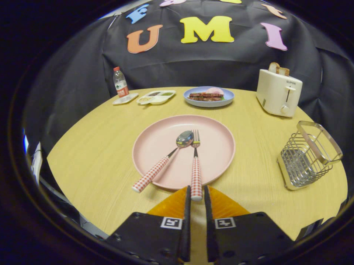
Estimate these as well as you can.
A straight line from the fork at pixel (196, 173) to the pink plate at pixel (217, 147) would be 88 mm long.
The camera sees the pink plate at pixel (217, 147) at a depth of 224 mm.
The fork at pixel (196, 173) sits 162 mm from the camera.
